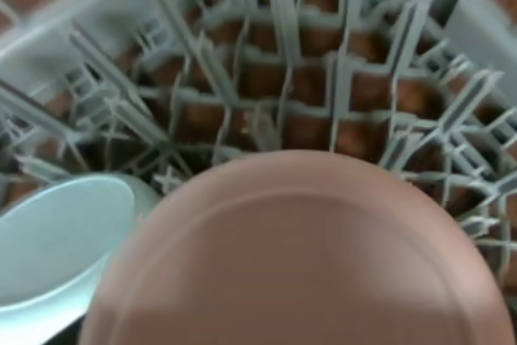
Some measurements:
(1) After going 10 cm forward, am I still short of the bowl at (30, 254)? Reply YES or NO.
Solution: NO
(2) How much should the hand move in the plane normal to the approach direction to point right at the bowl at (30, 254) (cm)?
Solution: left by 12.4; down by 4.5
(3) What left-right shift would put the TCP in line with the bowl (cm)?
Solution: left by 12.4
